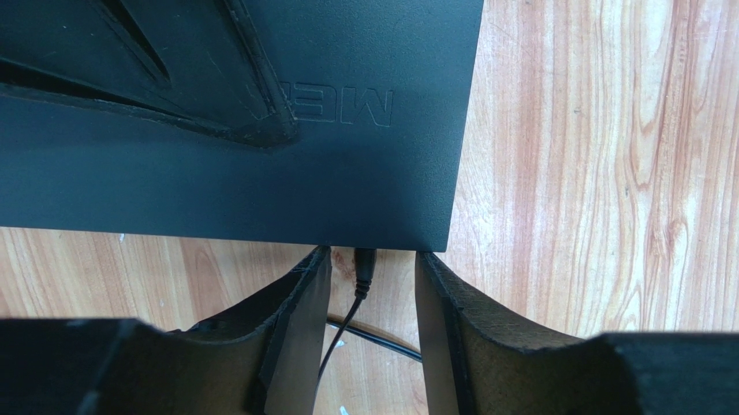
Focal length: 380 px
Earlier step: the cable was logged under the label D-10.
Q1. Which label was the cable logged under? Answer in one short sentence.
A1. The cable was logged under the label D-10.

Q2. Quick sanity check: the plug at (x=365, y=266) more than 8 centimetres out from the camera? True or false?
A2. True

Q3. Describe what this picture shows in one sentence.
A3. Two dark gripper fingers are on either side of a black cable connector at the edge of a dark panel, above a wood-grain surface.

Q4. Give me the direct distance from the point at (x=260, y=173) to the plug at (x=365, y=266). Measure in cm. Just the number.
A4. 6.0

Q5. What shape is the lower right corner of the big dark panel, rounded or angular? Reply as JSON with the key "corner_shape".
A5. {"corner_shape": "angular"}

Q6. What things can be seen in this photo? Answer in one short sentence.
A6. A dark flat panel, a thin cable with a connector, another black cable, two dark gripper fingers and a wood-grain surface.

